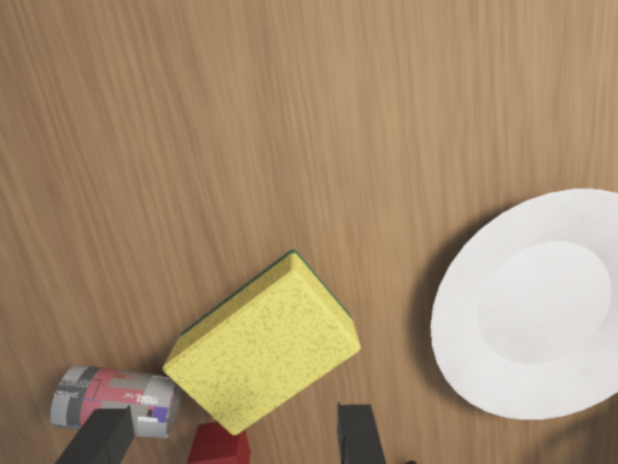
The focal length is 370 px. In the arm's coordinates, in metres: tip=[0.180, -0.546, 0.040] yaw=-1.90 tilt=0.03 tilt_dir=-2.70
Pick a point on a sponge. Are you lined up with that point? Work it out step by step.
Sponge: pixel (263, 343)
Going straight down, the gripper lands at: (252, 332)
Gap right in the picture ~ 0.005 m
Gap up in the picture ~ -0.007 m
Picture right, in the arm's axes = (cos(yaw), sin(yaw)) = (cos(-1.90), sin(-1.90)) = (-0.323, -0.946)
Picture up, in the arm's axes = (-sin(yaw), cos(yaw)) = (0.946, -0.323)
Move = gap right * picture right + gap up * picture up = 0.005 * (-0.323, -0.946) + (-0.007) * (0.946, -0.323) = (-0.008, -0.002) m
New position = tip + move = (0.180, -0.546) + (-0.008, -0.002) = (0.172, -0.548) m
Length of the move = sqrt((-0.008)**2 + (-0.002)**2) = 0.008 m
Lined up (within 0.02 m)? 0.008 < 0.02, so yes
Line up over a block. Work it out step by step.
Block: pixel (219, 446)
Going straight down, the gripper lands at: (252, 332)
Gap right in the picture ~ -0.025 m
Gap up in the picture ~ -0.086 m
Picture right, in the arm's axes = (cos(yaw), sin(yaw)) = (cos(-1.90), sin(-1.90)) = (-0.323, -0.946)
Picture up, in the arm's axes = (-sin(yaw), cos(yaw)) = (0.946, -0.323)
Move = gap right * picture right + gap up * picture up = -0.025 * (-0.323, -0.946) + (-0.086) * (0.946, -0.323) = (-0.073, 0.051) m
New position = tip + move = (0.180, -0.546) + (-0.073, 0.051) = (0.107, -0.495) m
Length of the move = sqrt((-0.073)**2 + 0.051**2) = 0.089 m
Lined up already (within 0.02 m)? 0.089 >= 0.02, so no
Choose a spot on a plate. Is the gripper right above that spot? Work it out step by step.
Plate: pixel (534, 308)
Going straight down, the gripper lands at: (252, 332)
Gap right in the picture ~ 0.168 m
Gap up in the picture ~ -0.006 m, ignoring height (the point only appears above the landing spot because of the viewpoint)
Picture right, in the arm's axes = (cos(yaw), sin(yaw)) = (cos(-1.90), sin(-1.90)) = (-0.323, -0.946)
Picture up, in the arm's axes = (-sin(yaw), cos(yaw)) = (0.946, -0.323)
Move = gap right * picture right + gap up * picture up = 0.168 * (-0.323, -0.946) + (-0.006) * (0.946, -0.323) = (-0.060, -0.157) m
New position = tip + move = (0.180, -0.546) + (-0.060, -0.157) = (0.120, -0.703) m
Length of the move = sqrt((-0.060)**2 + (-0.157)**2) = 0.168 m
Lined up (within 0.02 m)? 0.168 >= 0.02, so no
